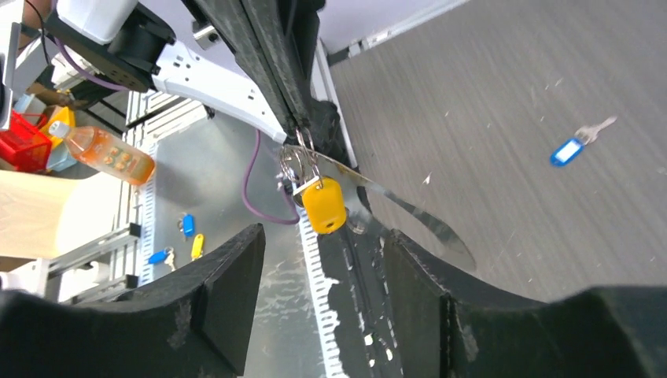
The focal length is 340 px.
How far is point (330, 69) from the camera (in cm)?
70.3
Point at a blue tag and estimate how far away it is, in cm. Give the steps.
Location: (565, 153)
Edges: (554, 165), (578, 140)
Apparent span = √((578 - 554)² + (165 - 140)²) = 35 px
Physical span ≈ 4.7 cm
Depth = focal length · physical span / apparent span = 340 · 4.7 / 35 = 45.7 cm
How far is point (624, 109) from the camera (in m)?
0.463
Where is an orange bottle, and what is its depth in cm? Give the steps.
Location: (98, 149)
Edges: (92, 167), (109, 133)
Apparent span = √((109 - 92)² + (167 - 133)²) = 38 px
Physical span ≈ 7.7 cm
Depth = focal length · physical span / apparent span = 340 · 7.7 / 38 = 68.9 cm
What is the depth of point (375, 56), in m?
0.669
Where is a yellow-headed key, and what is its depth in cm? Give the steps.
Location: (322, 194)
Edges: (306, 213), (343, 199)
Apparent span = √((343 - 306)² + (213 - 199)²) = 40 px
Physical span ≈ 2.1 cm
Depth = focal length · physical span / apparent span = 340 · 2.1 / 40 = 17.9 cm
